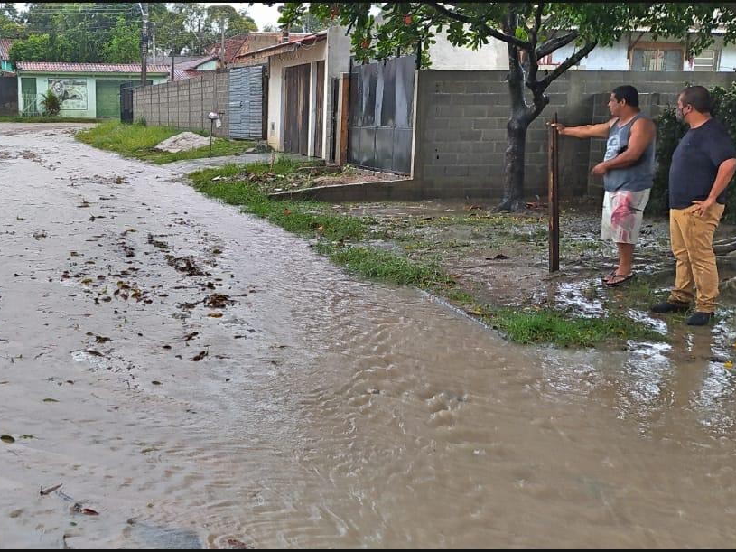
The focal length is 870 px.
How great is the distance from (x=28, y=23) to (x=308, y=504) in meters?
68.4

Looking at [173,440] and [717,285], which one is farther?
[717,285]

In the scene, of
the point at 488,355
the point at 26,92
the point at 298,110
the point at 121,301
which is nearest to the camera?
the point at 488,355

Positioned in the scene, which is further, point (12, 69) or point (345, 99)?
point (12, 69)

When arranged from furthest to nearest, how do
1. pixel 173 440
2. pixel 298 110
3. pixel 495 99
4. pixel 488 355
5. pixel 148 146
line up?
pixel 148 146, pixel 298 110, pixel 495 99, pixel 488 355, pixel 173 440

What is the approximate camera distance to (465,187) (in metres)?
14.4

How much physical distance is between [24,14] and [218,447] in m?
70.1

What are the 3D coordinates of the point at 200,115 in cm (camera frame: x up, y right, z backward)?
(572, -594, -3065)

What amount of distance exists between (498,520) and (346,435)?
1106 millimetres

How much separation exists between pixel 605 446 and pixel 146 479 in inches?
87.2

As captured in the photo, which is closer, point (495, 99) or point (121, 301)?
point (121, 301)

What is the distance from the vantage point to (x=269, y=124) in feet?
82.7

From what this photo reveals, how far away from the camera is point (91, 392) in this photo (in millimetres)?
4889

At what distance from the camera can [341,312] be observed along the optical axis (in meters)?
6.96

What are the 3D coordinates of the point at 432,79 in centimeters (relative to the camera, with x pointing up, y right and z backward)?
(319, 104, -1409)

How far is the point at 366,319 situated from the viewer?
676 centimetres

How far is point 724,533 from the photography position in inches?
138

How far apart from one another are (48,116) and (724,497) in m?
48.8

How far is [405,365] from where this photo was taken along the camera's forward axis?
563cm

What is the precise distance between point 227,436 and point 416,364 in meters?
1.69

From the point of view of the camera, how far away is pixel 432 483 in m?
3.85

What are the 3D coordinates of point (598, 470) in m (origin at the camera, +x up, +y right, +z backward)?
(-0.90, 1.06, -4.04)

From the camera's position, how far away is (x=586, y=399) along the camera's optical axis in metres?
5.00
